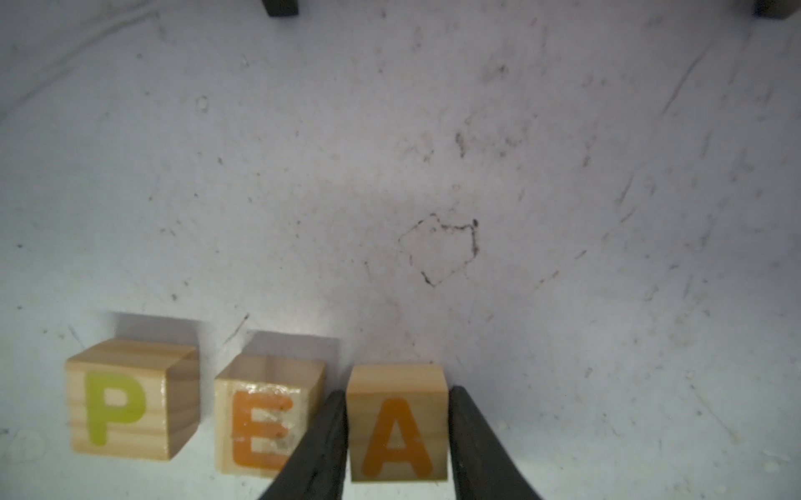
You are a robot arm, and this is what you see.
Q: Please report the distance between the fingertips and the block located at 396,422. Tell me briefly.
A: The separation between the fingertips and the block located at 396,422 measures 12 mm.
